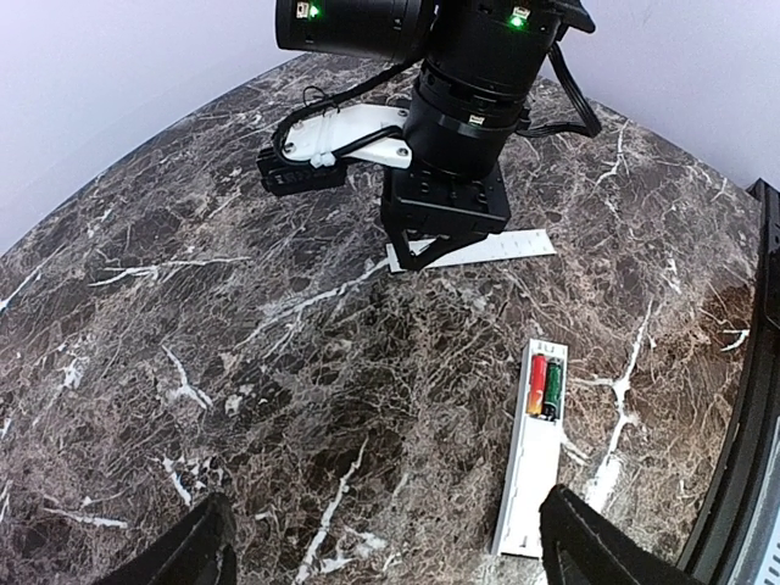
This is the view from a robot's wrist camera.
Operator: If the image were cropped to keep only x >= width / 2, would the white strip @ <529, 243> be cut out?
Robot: no
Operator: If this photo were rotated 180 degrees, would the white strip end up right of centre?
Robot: no
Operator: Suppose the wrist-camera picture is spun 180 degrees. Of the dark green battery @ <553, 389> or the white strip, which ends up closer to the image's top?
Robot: the dark green battery
